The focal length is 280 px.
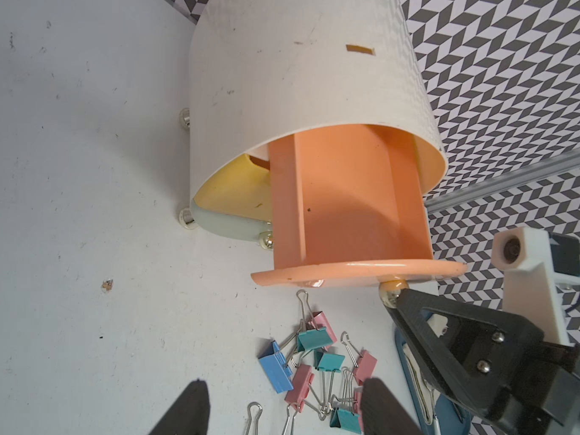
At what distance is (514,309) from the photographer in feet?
0.768

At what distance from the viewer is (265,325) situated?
38.1 cm

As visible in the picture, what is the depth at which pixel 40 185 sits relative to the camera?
0.245 metres

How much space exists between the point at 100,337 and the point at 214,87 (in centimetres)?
23.2

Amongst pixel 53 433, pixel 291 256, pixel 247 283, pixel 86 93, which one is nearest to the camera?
pixel 291 256

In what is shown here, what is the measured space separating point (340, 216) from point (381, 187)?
0.266 ft

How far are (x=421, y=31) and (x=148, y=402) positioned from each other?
1.983ft

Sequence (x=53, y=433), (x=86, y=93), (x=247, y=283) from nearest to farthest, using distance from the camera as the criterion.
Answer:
(x=53, y=433)
(x=86, y=93)
(x=247, y=283)

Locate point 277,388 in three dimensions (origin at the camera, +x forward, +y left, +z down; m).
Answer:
(0.359, 0.017, 0.205)

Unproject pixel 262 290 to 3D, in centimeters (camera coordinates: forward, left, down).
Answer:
(39.2, 3.9, 9.6)

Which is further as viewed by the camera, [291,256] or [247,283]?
[247,283]

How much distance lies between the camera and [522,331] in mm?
195

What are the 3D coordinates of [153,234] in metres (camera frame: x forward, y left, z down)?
(0.305, 0.152, 0.019)

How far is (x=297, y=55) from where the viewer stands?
196 mm

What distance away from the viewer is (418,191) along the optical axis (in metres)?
0.316

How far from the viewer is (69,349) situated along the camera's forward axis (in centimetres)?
23.0

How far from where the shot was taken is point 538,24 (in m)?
0.475

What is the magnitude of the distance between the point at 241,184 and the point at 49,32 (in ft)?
0.896

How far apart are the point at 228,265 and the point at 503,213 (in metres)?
0.798

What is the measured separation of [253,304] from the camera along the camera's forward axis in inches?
14.81

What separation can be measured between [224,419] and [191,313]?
0.115m

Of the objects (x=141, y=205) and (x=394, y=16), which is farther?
(x=141, y=205)
